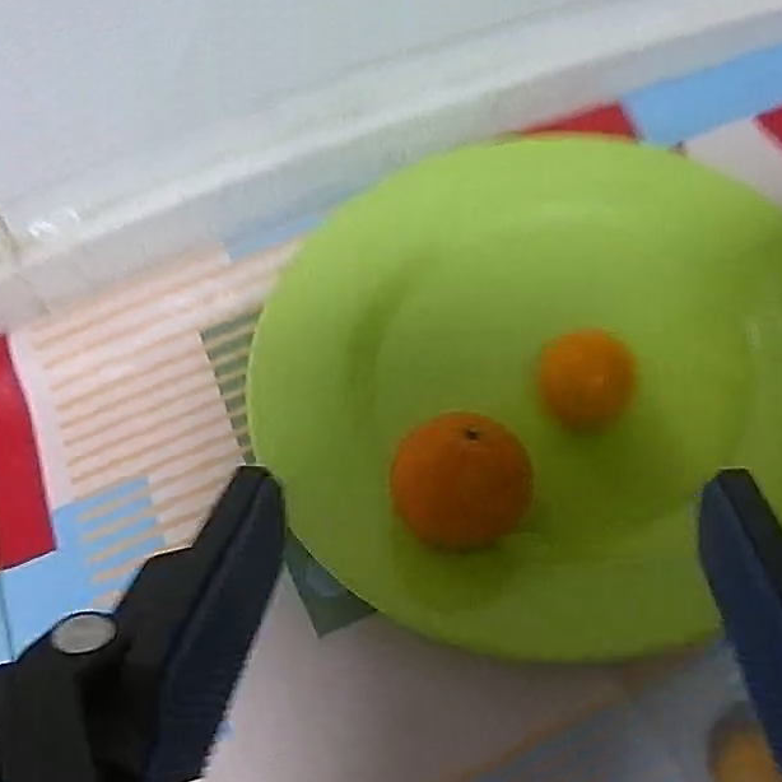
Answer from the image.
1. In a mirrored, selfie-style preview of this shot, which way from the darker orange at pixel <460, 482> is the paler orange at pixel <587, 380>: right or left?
left
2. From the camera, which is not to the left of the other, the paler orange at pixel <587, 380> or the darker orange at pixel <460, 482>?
the paler orange
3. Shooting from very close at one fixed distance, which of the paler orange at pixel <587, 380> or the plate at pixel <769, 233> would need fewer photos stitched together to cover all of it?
the paler orange
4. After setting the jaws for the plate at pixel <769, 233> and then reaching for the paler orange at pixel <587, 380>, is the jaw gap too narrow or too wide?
too wide
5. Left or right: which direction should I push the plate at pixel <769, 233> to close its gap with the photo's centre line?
left
